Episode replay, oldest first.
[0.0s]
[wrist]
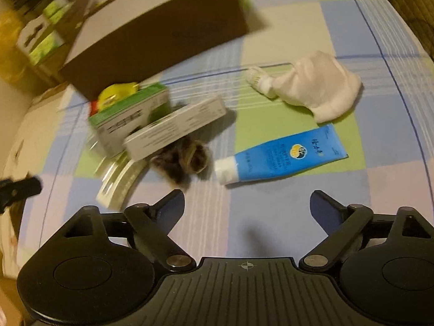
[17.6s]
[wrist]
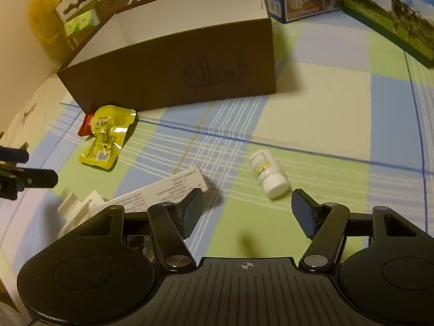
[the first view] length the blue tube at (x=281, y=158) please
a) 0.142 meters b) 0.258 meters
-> a
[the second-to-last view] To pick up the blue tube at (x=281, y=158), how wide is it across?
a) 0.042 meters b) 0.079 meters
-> a
